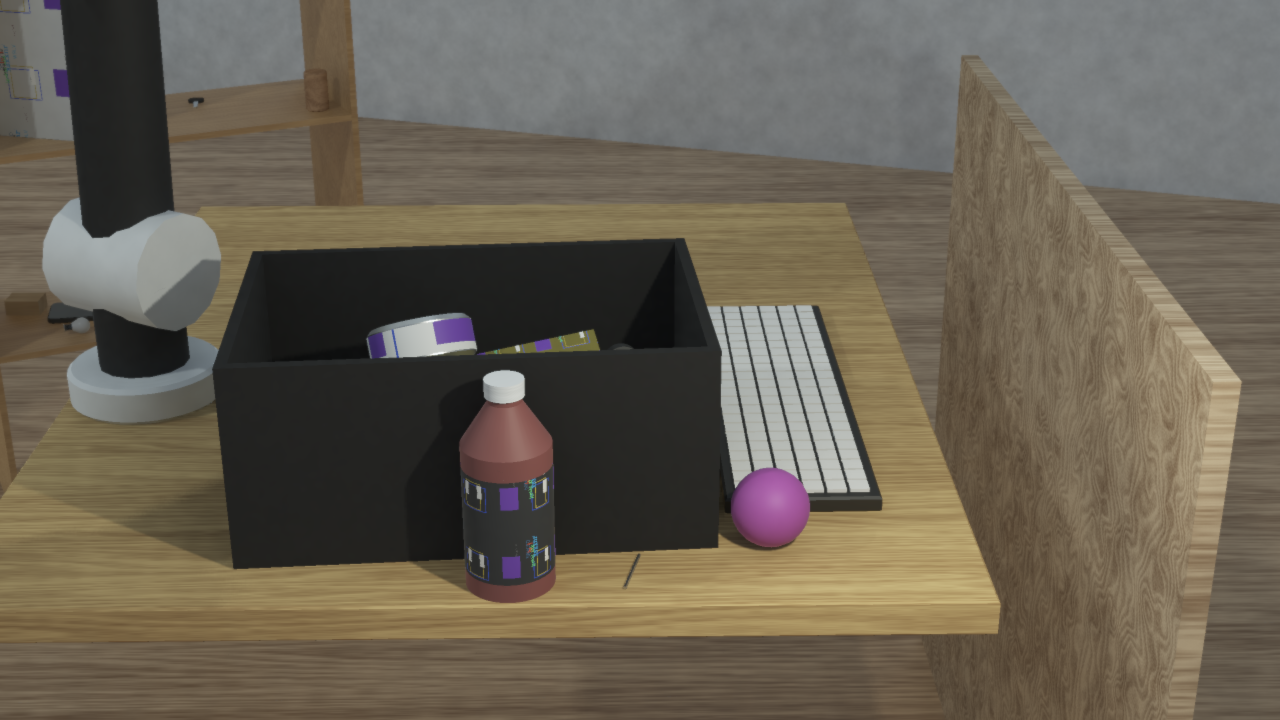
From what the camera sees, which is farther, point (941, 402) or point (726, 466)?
point (941, 402)

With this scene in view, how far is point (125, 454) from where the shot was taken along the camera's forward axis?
155.8 centimetres

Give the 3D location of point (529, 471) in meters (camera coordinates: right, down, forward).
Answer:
(-0.081, 0.081, 1.287)

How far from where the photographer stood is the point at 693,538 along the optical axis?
54.96 inches

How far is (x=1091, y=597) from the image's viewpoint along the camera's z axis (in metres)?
1.572

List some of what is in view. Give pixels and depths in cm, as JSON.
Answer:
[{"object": "keyboard", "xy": [789, 407], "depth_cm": 160.5}, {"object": "bottle", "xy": [507, 496], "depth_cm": 128.9}]

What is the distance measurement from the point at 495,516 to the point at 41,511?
1.387 ft

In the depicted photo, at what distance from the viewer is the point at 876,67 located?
4.444 meters

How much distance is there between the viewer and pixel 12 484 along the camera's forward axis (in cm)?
150.5

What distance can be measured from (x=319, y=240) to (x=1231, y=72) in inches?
109.99

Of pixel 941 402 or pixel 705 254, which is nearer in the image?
pixel 705 254

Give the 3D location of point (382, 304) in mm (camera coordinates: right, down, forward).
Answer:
(-228, -49, 1562)

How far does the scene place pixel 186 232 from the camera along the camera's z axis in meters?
1.593

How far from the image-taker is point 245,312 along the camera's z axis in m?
1.420

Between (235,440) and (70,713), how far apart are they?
1.140 metres

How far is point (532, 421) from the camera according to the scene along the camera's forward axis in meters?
1.296

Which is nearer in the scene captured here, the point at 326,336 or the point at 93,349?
the point at 326,336

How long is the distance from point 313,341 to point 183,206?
2.815 metres
